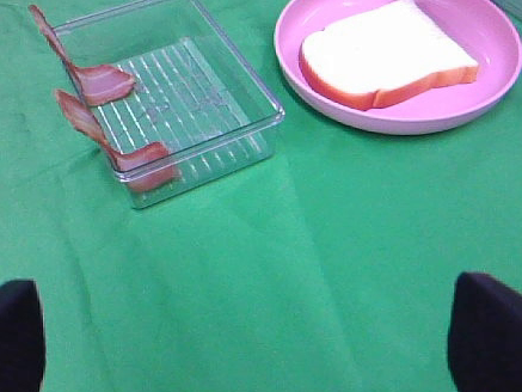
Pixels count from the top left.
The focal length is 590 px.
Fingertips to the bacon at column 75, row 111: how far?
0.302 meters

